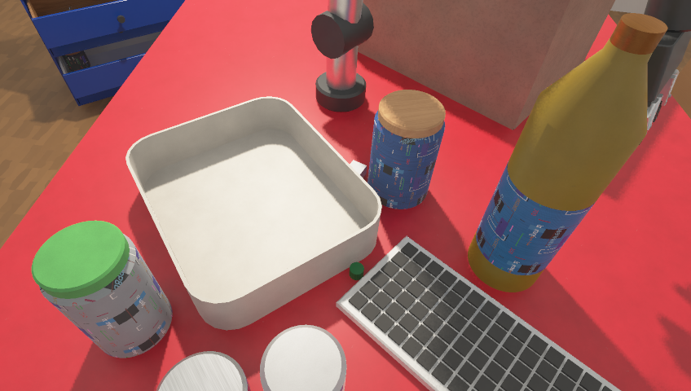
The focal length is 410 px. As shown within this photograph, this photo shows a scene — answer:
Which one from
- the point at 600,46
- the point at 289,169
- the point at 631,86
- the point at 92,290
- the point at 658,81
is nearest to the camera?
the point at 631,86

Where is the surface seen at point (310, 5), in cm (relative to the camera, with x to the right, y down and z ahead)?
(-8.3, -45.6, 98.5)

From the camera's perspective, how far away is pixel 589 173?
0.341 metres

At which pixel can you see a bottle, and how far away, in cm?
(566, 157), 33.8 cm

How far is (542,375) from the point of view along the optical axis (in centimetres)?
41.5

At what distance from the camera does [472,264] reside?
51.0cm

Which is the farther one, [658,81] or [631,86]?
[658,81]

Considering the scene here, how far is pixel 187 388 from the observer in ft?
1.239

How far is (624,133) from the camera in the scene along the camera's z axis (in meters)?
0.316

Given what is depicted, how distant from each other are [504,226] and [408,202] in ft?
0.502

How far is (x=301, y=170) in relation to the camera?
613 millimetres

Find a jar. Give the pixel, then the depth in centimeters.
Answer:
(103, 287), 34.2 centimeters

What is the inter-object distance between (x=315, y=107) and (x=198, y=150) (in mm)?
214

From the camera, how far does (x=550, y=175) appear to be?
0.357 meters

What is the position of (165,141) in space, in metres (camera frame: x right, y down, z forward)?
(-0.254, -0.077, 0.581)

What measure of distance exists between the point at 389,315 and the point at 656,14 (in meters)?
0.383

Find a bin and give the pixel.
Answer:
[253, 208]

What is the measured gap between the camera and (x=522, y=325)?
449 millimetres

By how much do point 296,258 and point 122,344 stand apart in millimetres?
202

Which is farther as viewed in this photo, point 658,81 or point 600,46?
point 600,46
